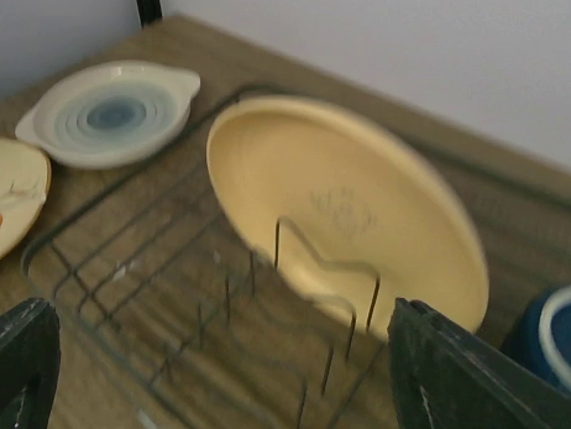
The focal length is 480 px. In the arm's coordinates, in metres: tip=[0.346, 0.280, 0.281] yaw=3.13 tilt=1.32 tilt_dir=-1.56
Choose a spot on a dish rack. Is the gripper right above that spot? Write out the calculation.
Dish rack: at (202, 327)
Where the gripper would land: below the picture
Error right in the picture ≈ -0.037 m
Error up in the picture ≈ 0.156 m
Picture right, in the arm's axes = (cos(yaw), sin(yaw)) = (cos(3.13), sin(3.13)) = (-1.000, 0.012)
Picture up, in the arm's axes = (-sin(yaw), cos(yaw)) = (-0.012, -1.000)
Move = error right × picture right + error up × picture up = -0.037 × (-1.000, 0.012) + 0.156 × (-0.012, -1.000) = (0.035, -0.156) m
Goal = tip + move = (0.346, 0.280) + (0.035, -0.156) = (0.381, 0.124) m
Distance to move = √(0.035² + (-0.156)²) = 0.160 m
Lined up (within 0.02 m)? 0.160 ≥ 0.02, so no
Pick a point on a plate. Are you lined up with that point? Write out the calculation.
Plate: at (363, 209)
Where the gripper would land: below the picture
Error right in the picture ≈ 0.078 m
Error up in the picture ≈ 0.164 m
Picture right, in the arm's axes = (cos(yaw), sin(yaw)) = (cos(3.13), sin(3.13)) = (-1.000, 0.012)
Picture up, in the arm's axes = (-sin(yaw), cos(yaw)) = (-0.012, -1.000)
Move = error right × picture right + error up × picture up = 0.078 × (-1.000, 0.012) + 0.164 × (-0.012, -1.000) = (-0.080, -0.163) m
Goal = tip + move = (0.346, 0.280) + (-0.080, -0.163) = (0.266, 0.117) m
Distance to move = √((-0.080)² + (-0.163)²) = 0.182 m
Lined up (within 0.02 m)? 0.182 ≥ 0.02, so no
